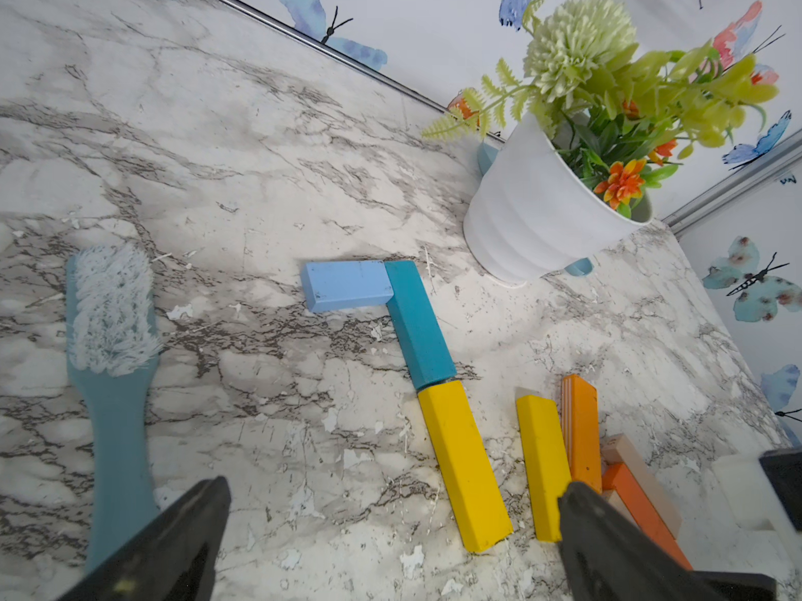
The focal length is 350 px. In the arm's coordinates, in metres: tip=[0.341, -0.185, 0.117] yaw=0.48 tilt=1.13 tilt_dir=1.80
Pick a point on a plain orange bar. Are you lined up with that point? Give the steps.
Plain orange bar: pixel (618, 479)
Where the gripper would land, going straight down: (288, 519)
Offset right in the image ≈ 0.248 m
Offset up in the image ≈ 0.031 m
Image right, in the arm's axes = (cos(yaw), sin(yaw)) = (cos(0.48), sin(0.48)) = (0.887, 0.462)
Image up, in the arm's axes = (-sin(yaw), cos(yaw)) = (-0.462, 0.887)
Move = offset right · image right + offset up · image up = 0.248 · (0.887, 0.462) + 0.031 · (-0.462, 0.887) = (0.206, 0.142) m
New position = tip + move = (0.341, -0.185) + (0.206, 0.142) = (0.547, -0.043) m
Length of the move = √(0.206² + 0.142²) = 0.250 m
Lined up (within 0.02 m)? 0.250 ≥ 0.02, so no
